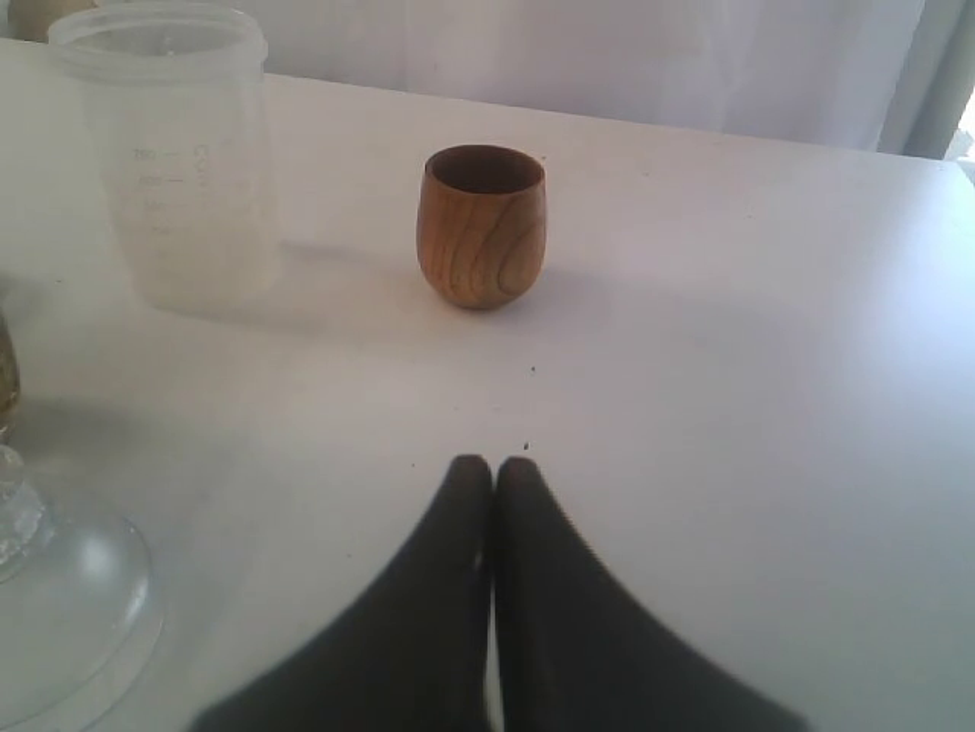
If your gaze crosses the photo side to side and lands on the wooden cup @ (476, 263) earlier than the measuring cup @ (171, 72), which edge is it heading toward, left or right?
Answer:
Left.
Sweeping a vertical line from the image's left edge toward its right, would it reach the wooden cup @ (476, 263) before the measuring cup @ (171, 72)?
Answer:
No.
If the image were displayed upside down on a monitor, which of the wooden cup @ (476, 263) or the measuring cup @ (171, 72) would a viewer see further down the screen?
Answer:
The measuring cup.
